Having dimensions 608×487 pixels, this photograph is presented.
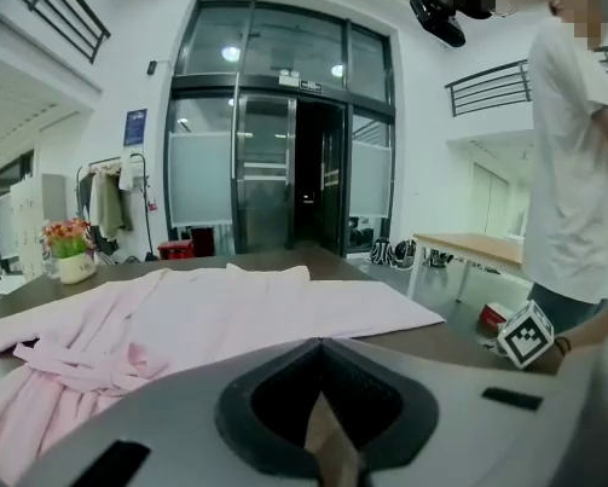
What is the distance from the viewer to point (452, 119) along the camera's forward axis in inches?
97.57

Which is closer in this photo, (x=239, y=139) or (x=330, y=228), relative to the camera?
(x=239, y=139)

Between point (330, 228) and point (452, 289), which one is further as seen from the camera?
point (330, 228)

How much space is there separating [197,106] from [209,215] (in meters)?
1.533

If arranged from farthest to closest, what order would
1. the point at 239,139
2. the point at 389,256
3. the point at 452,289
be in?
the point at 389,256
the point at 239,139
the point at 452,289

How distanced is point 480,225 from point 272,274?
232.61 inches

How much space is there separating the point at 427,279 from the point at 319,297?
2453 mm

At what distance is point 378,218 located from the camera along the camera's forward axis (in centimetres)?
317.8

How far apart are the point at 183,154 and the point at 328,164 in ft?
7.291

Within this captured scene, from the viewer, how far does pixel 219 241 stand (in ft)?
8.334

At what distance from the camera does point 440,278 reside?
213.5cm

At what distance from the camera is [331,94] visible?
2268mm

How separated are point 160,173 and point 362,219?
3.090 meters

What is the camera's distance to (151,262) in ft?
1.773

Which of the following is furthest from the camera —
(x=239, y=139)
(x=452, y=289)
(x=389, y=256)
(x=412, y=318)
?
(x=389, y=256)

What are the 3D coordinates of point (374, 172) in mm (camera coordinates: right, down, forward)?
(1178, -1222, 2864)

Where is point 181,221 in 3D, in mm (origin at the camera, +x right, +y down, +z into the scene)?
(-1692, -305, 2292)

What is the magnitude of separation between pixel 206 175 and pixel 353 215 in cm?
230.0

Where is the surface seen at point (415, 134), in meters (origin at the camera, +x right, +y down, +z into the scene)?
(1.846, -1.859, 2.513)

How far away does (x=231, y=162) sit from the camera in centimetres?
220.0

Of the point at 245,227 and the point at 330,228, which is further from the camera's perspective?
the point at 330,228

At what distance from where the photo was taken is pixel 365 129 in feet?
8.886

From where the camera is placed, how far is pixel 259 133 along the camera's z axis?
2.258 meters
